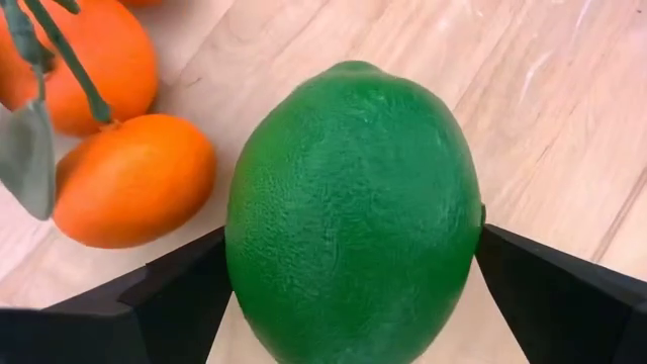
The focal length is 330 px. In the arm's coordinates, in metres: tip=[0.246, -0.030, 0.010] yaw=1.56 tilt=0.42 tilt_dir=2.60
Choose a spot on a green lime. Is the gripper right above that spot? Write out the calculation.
Green lime: pixel (354, 182)
Going straight down, the gripper lands at: (356, 242)
Gap right in the image ≈ -0.012 m
Gap up in the image ≈ 0.019 m
Image right, in the arm's axes = (cos(yaw), sin(yaw)) = (cos(1.56), sin(1.56)) = (0.011, 1.000)
Image up, in the arm's axes = (-sin(yaw), cos(yaw)) = (-1.000, 0.011)
Move = gap right × image right + gap up × image up = -0.012 × (0.011, 1.000) + 0.019 × (-1.000, 0.011) = (-0.019, -0.012) m
Goal = tip + move = (0.246, -0.030) + (-0.019, -0.012) = (0.227, -0.042) m
Distance to move = √((-0.019)² + (-0.012)²) = 0.022 m
Lined up (within 0.02 m)? 0.022 ≥ 0.02, so no
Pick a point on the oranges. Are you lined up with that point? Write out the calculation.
Oranges: pixel (122, 172)
Going straight down, the gripper lands at: (356, 242)
Gap right in the image ≈ -0.064 m
Gap up in the image ≈ 0.022 m
Image right, in the arm's axes = (cos(yaw), sin(yaw)) = (cos(1.56), sin(1.56)) = (0.011, 1.000)
Image up, in the arm's axes = (-sin(yaw), cos(yaw)) = (-1.000, 0.011)
Move = gap right × image right + gap up × image up = -0.064 × (0.011, 1.000) + 0.022 × (-1.000, 0.011) = (-0.023, -0.064) m
Goal = tip + move = (0.246, -0.030) + (-0.023, -0.064) = (0.223, -0.094) m
Distance to move = √((-0.023)² + (-0.064)²) = 0.068 m
Lined up (within 0.02 m)? 0.068 ≥ 0.02, so no
